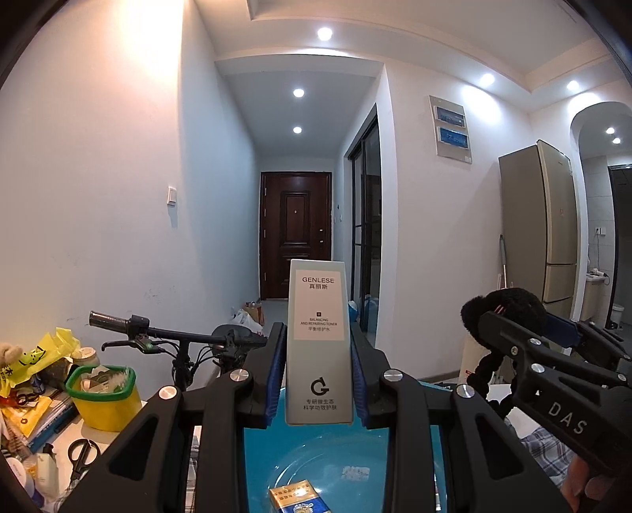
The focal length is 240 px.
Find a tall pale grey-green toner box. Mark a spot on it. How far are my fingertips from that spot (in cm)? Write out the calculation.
Where the fingertips would meet: pixel (315, 329), depth ≈ 13.1 cm
Tall pale grey-green toner box: pixel (319, 339), depth ≈ 9.9 cm
Forward = object depth - fingertip depth = 9.9 - 13.1 = -3.2 cm
Right of the fingertips ≈ 0.2 cm
Down from the fingertips ≈ -0.4 cm
Straight-line distance = sqrt(forward^2 + right^2 + down^2) = sqrt((-3.2)^2 + 0.2^2 + (-0.4)^2) = 3.2 cm
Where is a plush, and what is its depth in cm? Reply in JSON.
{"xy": [505, 308], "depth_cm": 11.2}
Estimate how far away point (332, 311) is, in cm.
10.6
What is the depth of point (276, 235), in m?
3.93
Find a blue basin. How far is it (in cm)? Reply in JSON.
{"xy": [316, 453], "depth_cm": 27.2}
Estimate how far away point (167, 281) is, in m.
1.03
